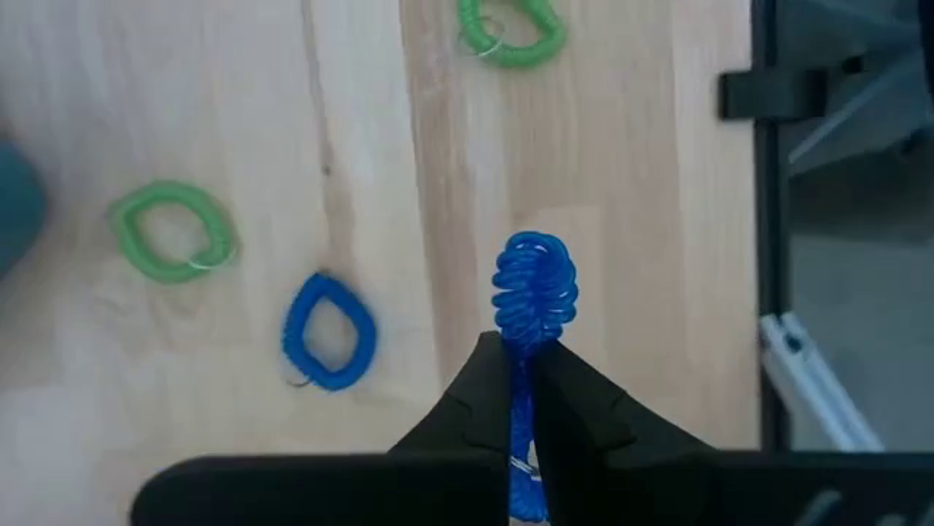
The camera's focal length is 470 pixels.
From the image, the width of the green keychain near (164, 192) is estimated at 2.1 inches.
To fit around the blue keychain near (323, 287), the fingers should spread 2.0 inches.
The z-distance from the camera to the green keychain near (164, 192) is 9.0 inches.
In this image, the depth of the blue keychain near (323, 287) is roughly 9.4 inches.
